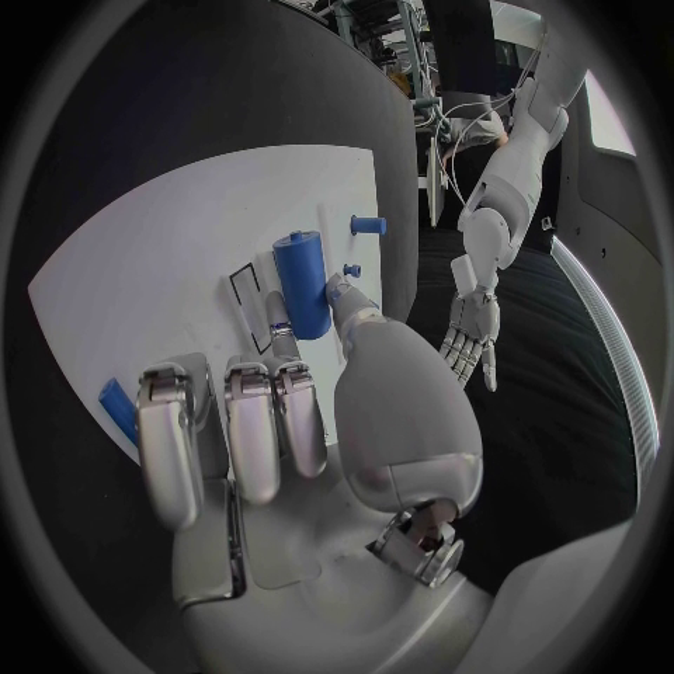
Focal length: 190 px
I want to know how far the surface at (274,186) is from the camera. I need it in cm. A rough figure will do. Looks like 13 centimeters.
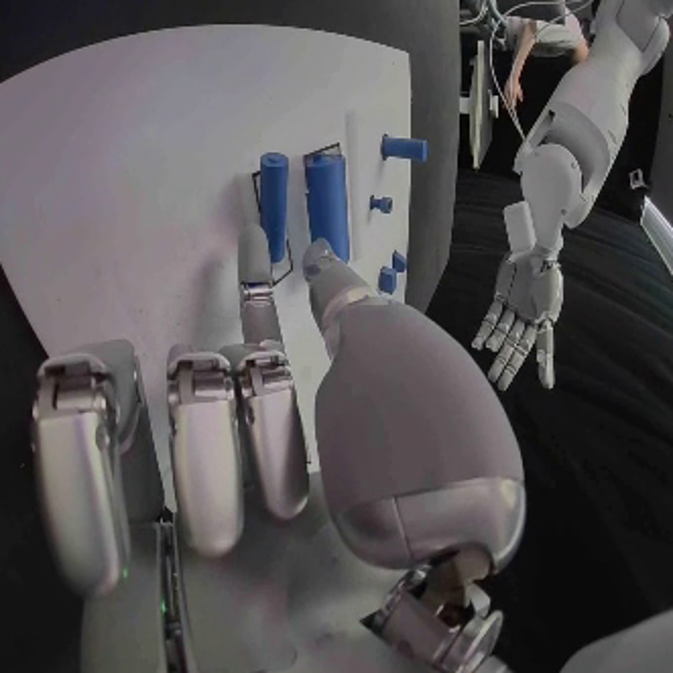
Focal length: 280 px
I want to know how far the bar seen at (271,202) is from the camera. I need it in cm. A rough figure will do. Looks like 13 centimeters.
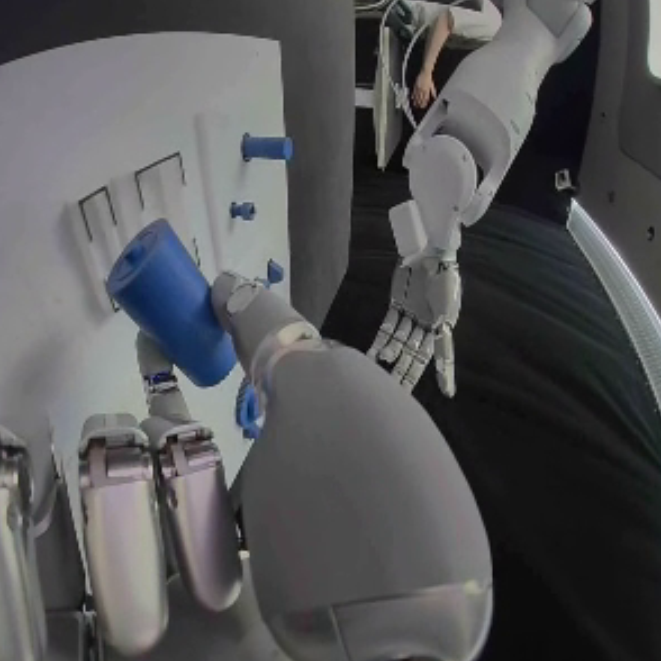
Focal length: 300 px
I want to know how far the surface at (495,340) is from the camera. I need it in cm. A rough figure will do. Looks like 133 centimeters.
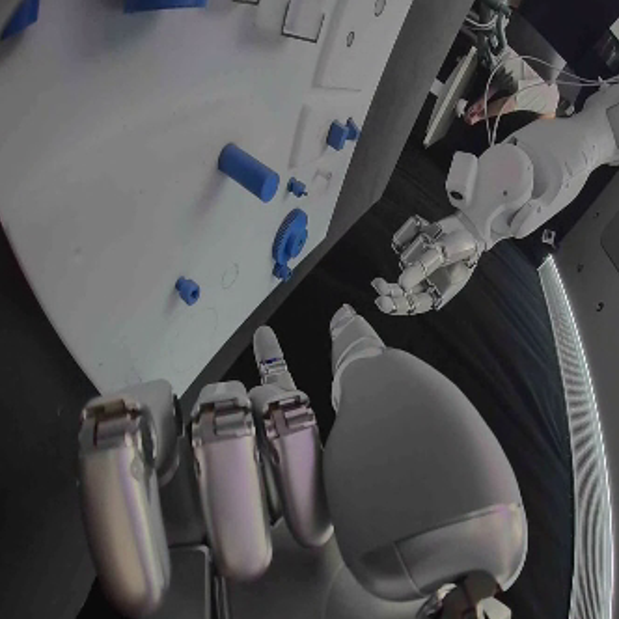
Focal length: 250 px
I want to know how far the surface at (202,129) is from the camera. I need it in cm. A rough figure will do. Looks like 12 centimeters.
